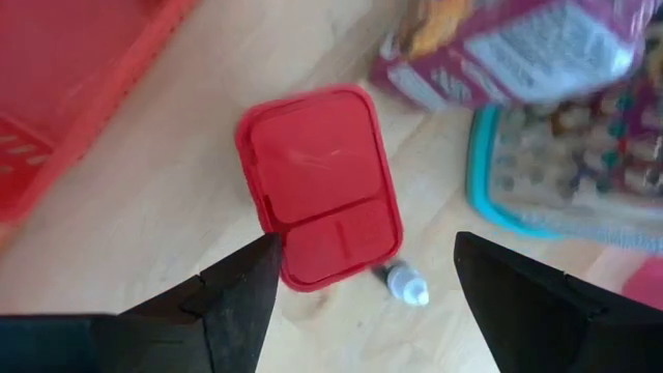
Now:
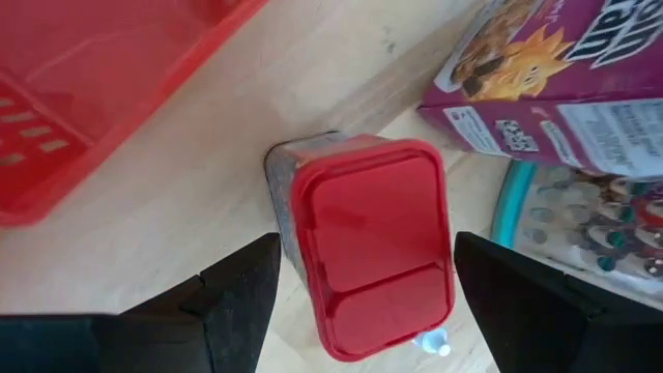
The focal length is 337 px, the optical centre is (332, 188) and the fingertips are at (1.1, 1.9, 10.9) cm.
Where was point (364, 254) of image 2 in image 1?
[305, 189]
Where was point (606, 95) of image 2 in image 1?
[491, 25]
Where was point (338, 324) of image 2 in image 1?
[289, 254]
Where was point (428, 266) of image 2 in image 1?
[372, 198]
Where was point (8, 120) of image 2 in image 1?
out of view
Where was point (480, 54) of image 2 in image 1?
[412, 18]
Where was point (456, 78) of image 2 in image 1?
[395, 45]
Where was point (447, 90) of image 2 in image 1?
[388, 58]
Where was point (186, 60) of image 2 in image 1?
[137, 52]
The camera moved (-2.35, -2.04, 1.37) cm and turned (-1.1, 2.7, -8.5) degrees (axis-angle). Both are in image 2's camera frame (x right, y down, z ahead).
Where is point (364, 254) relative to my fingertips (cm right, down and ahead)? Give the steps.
Match in image 1: (305, 189)
Lens distortion: small
Corrected for the turn = (305, 189) rotated by (1.1, -2.7, 8.5) degrees = (290, 177)
Disparity in y = 177 - 254 = -77 px
Pixels from centre = 177 - 188 = -11 px
Depth = (focal length * move down - pixels from centre * move ahead) / disparity = (337 * (-2.04) - (-11) * 1.37) / (-77) = (-687.48 - (-15.07)) / (-77) = -672.41 / (-77) = 8.7 cm
Right of the camera = (x - centre x) * depth / focal length = (364 - 332) * 8.7 / 337 = 0.8 cm
Down from the camera = (y - centre y) * depth / focal length = (254 - 188) * 8.7 / 337 = 1.7 cm
From the fingertips = (right, down, depth) - fingertips = (0.8, 1.7, 8.7) - (1.1, 1.9, 10.9) = (-0.3, -0.2, -2.2) cm
If I closed now, would that point be between the fingertips? yes
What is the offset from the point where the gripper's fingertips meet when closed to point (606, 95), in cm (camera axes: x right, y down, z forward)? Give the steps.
Match in image 1: (491, 25)
Lens distortion: small
Corrected for the turn = (491, 25) rotated by (1.1, -2.7, 8.5) degrees = (496, 45)
Disparity in x = 496 - 606 = -110 px
Pixels from centre = 496 - 332 = 164 px
Depth = (focal length * move right - pixels from centre * move ahead) / disparity = (337 * (-2.35) - 164 * 1.37) / (-110) = (-791.95 - 224.68) / (-110) = -1016.63 / (-110) = 9.2 cm
Right of the camera = (x - centre x) * depth / focal length = (606 - 332) * 9.2 / 337 = 7.5 cm
Down from the camera = (y - centre y) * depth / focal length = (95 - 188) * 9.2 / 337 = -2.5 cm
From the fingertips = (right, down, depth) - fingertips = (7.5, -2.5, 9.2) - (1.1, 1.9, 10.9) = (6.4, -4.4, -1.7) cm
If I closed now, would that point be between the fingertips? no
